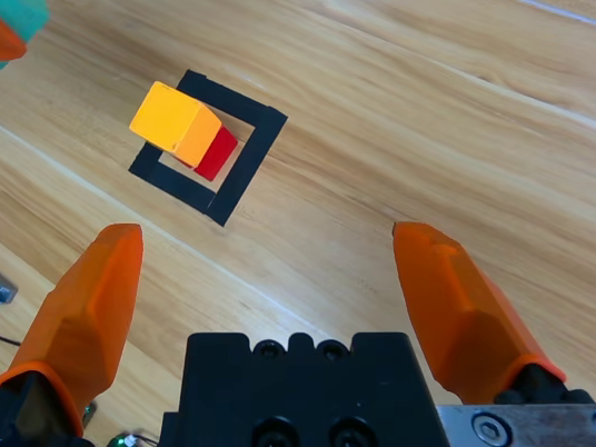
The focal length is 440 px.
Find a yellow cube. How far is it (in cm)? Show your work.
Pixel: (178, 123)
Edge pixels: (143, 103), (211, 143)
Apparent span = √((211 - 143)² + (143 - 103)²) = 79 px
Physical span ≈ 5.3 cm
Distance from the camera = focal length × physical span / apparent span = 440 × 5.3 / 79 = 29.5 cm
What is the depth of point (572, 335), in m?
0.28
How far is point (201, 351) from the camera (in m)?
0.08
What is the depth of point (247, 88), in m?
0.36
